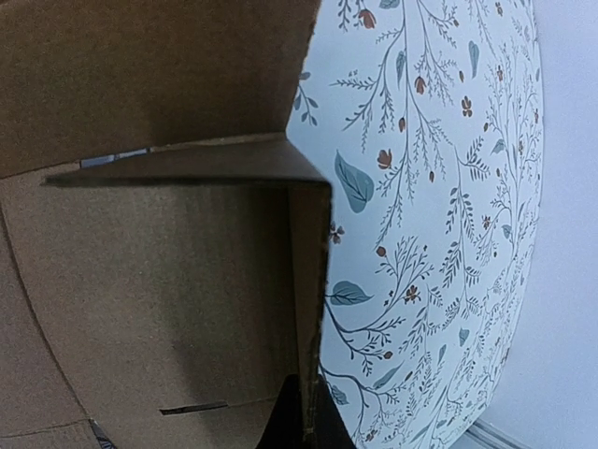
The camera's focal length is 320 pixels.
Estimate the distance from the camera to the box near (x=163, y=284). Report lengths in inches. Digits only.

4.1

Gripper frame: the box's up/down offset from the tool axis? Report lengths in inches. Digits only. Use signs: + is up.

0.9

Find the left/right offset of the box relative to the tips of the gripper. Report lengths in inches. Digits only. Count right as positive.

-2.0

